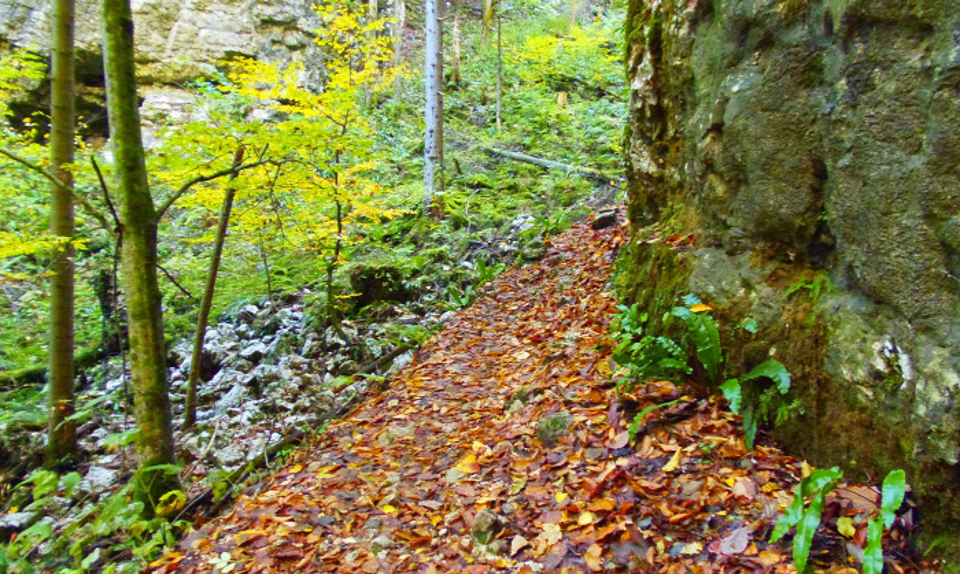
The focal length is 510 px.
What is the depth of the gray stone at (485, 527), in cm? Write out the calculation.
Opposite edges: (497, 514), (473, 541)
Actual size ≈ 20.1 cm
Apparent size = √((497 − 473)² + (541 − 514)²) = 36 px
Depth = focal length × actual size ÷ apparent size = 510 × 20.1 ÷ 36 = 284.8 cm
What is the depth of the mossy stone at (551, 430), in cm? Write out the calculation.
Opposite edges: (539, 440), (567, 412)
Actual size ≈ 28.3 cm
Apparent size = √((567 − 539)² + (440 − 412)²) = 40 px
Depth = focal length × actual size ÷ apparent size = 510 × 28.3 ÷ 40 = 360.8 cm
